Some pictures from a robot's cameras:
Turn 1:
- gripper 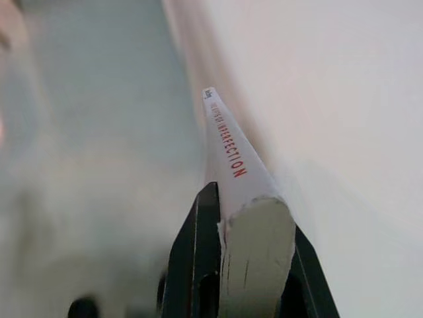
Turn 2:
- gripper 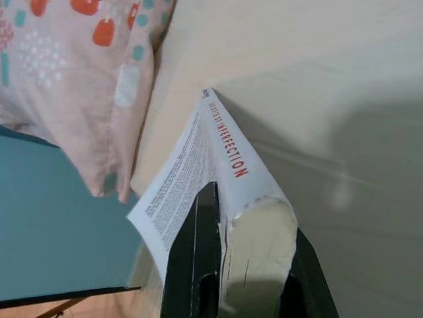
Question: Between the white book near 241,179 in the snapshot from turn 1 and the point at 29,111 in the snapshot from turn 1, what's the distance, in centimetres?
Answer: 107.8 cm

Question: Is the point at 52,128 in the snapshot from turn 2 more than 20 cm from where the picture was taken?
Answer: yes

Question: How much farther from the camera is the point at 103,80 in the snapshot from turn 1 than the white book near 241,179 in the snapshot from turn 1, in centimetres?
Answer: 88.7 cm

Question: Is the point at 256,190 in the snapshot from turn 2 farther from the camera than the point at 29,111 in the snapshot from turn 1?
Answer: no

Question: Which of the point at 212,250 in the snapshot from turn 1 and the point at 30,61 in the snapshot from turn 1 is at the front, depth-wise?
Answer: the point at 212,250 in the snapshot from turn 1

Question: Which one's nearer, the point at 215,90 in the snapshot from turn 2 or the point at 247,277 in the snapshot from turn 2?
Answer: the point at 247,277 in the snapshot from turn 2

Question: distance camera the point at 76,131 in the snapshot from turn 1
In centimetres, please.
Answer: 89.7 cm

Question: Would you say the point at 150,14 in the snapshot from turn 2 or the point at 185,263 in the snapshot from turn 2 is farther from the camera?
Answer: the point at 150,14 in the snapshot from turn 2

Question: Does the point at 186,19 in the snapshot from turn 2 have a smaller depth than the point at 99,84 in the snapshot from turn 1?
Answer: yes

